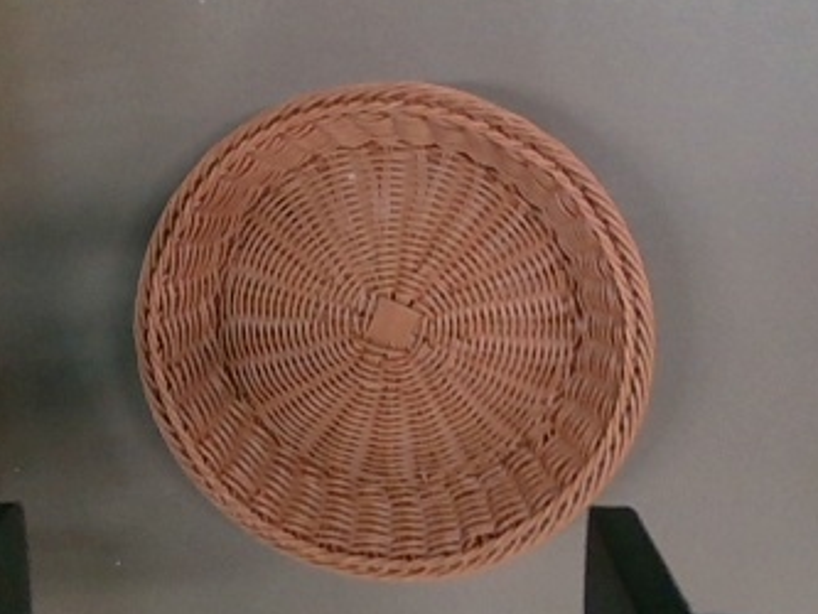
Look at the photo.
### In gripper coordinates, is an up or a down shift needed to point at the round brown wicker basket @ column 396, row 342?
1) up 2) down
2) down

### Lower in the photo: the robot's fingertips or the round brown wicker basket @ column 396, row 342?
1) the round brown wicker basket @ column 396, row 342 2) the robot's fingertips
2) the robot's fingertips

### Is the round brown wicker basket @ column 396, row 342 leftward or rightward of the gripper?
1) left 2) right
2) right

